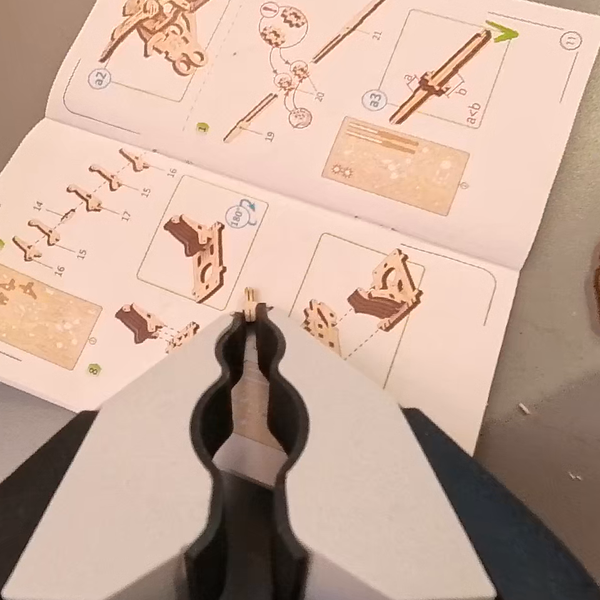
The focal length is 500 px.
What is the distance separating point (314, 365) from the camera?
0.107m

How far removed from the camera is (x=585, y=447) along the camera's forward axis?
14.5 cm

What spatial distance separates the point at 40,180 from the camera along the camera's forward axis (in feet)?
0.545

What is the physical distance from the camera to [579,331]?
0.157 metres

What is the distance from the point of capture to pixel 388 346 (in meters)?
0.152

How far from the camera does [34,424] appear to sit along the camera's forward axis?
5.49 inches

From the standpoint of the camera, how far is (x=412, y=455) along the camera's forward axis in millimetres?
84

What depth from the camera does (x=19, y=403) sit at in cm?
14.2

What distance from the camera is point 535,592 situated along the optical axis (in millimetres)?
63

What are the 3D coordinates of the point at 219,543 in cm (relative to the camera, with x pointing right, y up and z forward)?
(-1.2, -3.6, 6.8)
